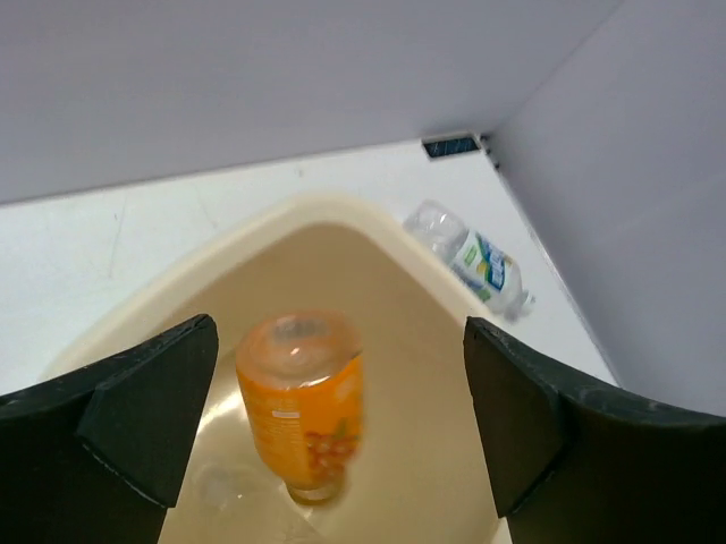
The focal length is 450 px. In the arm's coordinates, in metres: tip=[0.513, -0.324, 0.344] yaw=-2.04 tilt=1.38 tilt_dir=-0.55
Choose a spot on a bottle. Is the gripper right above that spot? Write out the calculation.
Bottle: pixel (490, 272)
Spot straight below the gripper: (224, 434)
Error right in the image ≈ 0.281 m
Error up in the image ≈ 0.196 m
Image right, in the arm's axes = (cos(yaw), sin(yaw)) = (cos(-2.04), sin(-2.04)) = (-0.452, -0.892)
Image up, in the arm's axes = (-sin(yaw), cos(yaw)) = (0.892, -0.452)
Move = error right × image right + error up × image up = 0.281 × (-0.452, -0.892) + 0.196 × (0.892, -0.452) = (0.048, -0.339) m
Goal = tip + move = (0.513, -0.324) + (0.048, -0.339) = (0.561, -0.663) m
Distance to move = √(0.048² + (-0.339)²) = 0.342 m
Lined up (within 0.02 m)? 0.342 ≥ 0.02, so no
